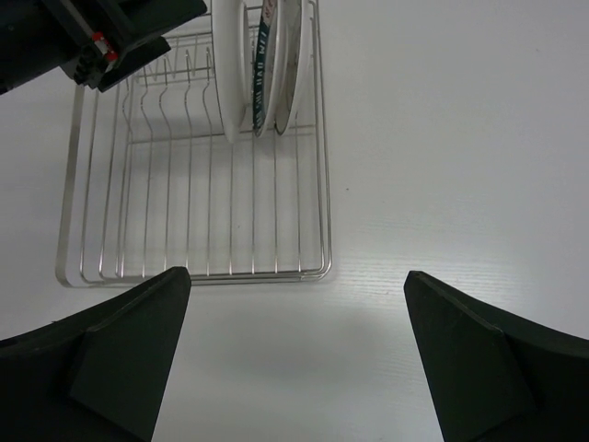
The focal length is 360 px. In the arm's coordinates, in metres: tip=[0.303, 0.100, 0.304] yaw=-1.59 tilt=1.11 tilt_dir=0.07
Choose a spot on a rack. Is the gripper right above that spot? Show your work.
Rack: at (198, 274)
Spot straight below the gripper: (338, 304)
Error right in the image ~ -0.185 m
Error up in the image ~ 0.040 m
Image right, in the arm's axes = (cos(yaw), sin(yaw)) = (cos(-1.59), sin(-1.59)) = (-0.019, -1.000)
Image up, in the arm's axes = (-sin(yaw), cos(yaw)) = (1.000, -0.019)
Move = error right * image right + error up * image up = -0.185 * (-0.019, -1.000) + 0.040 * (1.000, -0.019) = (0.044, 0.184) m
Target = tip + move = (0.303, 0.100) + (0.044, 0.184) = (0.347, 0.284) m
Distance to move = sqrt(0.044**2 + 0.184**2) = 0.189 m
Lined up (within 0.02 m)? 0.189 >= 0.02, so no
